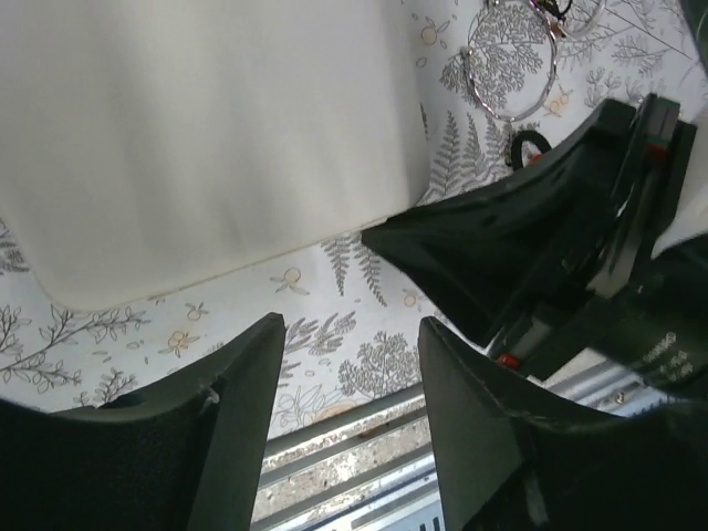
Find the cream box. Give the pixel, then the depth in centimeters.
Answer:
(199, 144), 14.7 centimeters

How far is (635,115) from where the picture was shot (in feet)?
0.444

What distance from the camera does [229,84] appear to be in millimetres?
147

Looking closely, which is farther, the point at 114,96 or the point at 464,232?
the point at 464,232

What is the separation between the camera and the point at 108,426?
47 mm

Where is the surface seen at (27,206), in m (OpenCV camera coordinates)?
(-0.100, -0.020, 0.129)

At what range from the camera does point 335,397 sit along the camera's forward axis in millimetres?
252

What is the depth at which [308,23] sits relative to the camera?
15.3cm

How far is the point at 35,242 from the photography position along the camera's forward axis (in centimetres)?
13.2

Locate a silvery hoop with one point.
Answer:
(470, 74)

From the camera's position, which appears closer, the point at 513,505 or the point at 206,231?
the point at 513,505

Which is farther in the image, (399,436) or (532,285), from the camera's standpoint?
(399,436)

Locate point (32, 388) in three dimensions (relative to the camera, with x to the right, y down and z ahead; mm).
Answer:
(-146, 53, 191)

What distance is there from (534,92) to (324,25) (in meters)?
0.156

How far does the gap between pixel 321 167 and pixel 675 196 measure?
11.4 centimetres

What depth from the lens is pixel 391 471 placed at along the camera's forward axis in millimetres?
280

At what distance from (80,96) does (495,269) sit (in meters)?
0.156

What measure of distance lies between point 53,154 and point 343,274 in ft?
0.463

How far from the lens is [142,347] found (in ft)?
0.672
